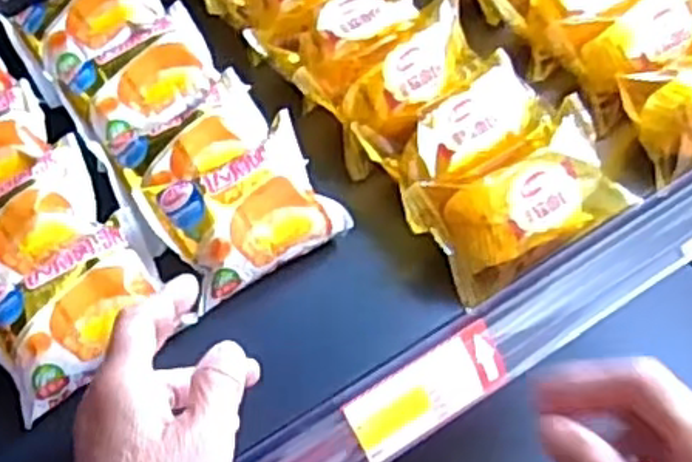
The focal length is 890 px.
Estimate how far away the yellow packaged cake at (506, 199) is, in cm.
49.5
